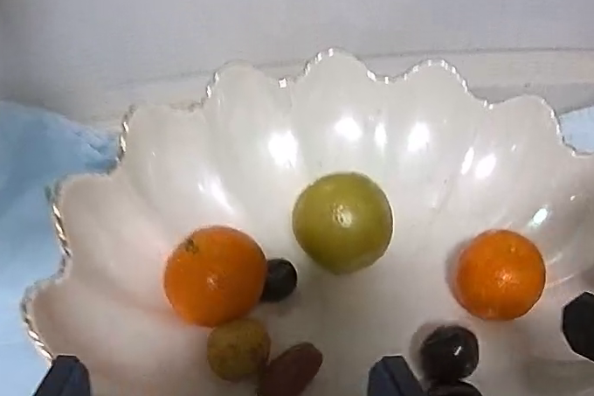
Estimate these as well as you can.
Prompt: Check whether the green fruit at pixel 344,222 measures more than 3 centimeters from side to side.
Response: Yes

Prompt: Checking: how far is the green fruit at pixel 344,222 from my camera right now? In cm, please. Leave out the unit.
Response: 24.1

